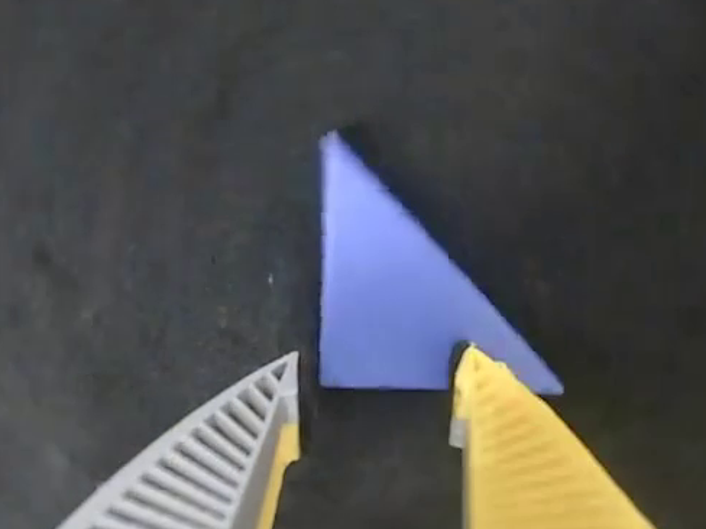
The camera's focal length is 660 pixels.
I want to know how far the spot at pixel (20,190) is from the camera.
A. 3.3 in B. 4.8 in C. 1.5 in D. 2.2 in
B.
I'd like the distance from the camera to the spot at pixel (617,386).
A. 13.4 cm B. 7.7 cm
A.
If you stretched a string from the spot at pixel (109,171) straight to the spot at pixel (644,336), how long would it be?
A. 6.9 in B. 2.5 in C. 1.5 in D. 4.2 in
D.
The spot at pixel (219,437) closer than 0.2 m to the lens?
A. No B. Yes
B.
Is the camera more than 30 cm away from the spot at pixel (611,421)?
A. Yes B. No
B.
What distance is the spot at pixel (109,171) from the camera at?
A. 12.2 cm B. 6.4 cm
A.
